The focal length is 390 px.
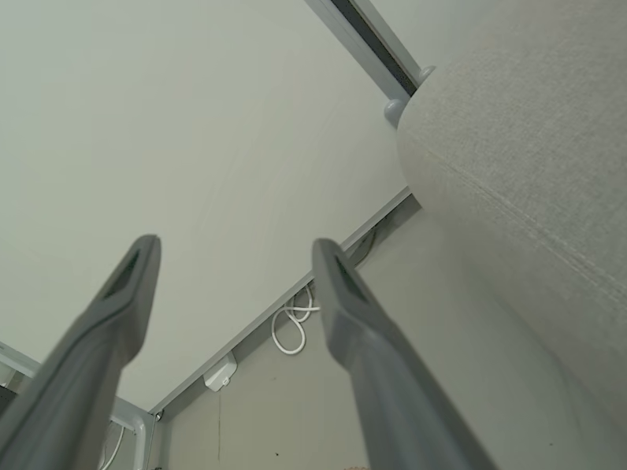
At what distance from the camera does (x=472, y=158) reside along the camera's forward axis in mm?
339

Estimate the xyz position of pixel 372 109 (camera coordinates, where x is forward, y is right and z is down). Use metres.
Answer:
(0.738, 0.106, -0.234)

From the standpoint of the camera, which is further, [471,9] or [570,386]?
[471,9]

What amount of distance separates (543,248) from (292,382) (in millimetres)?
651

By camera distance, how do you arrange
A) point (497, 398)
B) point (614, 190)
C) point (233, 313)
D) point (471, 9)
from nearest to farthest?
point (614, 190)
point (497, 398)
point (471, 9)
point (233, 313)

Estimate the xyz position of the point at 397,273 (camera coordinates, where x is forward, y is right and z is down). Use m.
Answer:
(0.815, 0.162, 0.078)

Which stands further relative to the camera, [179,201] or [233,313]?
[233,313]

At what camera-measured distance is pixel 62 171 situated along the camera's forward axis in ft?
2.081

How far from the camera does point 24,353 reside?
0.794m

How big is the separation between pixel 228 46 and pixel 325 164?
280mm

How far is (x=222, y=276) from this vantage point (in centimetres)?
82.5

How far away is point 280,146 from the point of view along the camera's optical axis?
0.723 metres

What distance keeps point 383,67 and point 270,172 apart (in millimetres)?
275

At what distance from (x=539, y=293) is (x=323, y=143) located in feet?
1.728

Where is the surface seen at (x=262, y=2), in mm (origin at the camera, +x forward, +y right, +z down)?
(605, -82, -376)

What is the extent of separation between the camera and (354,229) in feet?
2.790

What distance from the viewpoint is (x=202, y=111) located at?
65.5 centimetres

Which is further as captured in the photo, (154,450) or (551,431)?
(154,450)

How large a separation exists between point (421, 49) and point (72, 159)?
65.9 centimetres

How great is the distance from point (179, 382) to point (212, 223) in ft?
1.512

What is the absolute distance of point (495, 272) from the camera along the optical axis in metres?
0.349

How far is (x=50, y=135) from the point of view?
601 mm

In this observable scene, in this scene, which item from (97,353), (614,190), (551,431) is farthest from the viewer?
(551,431)
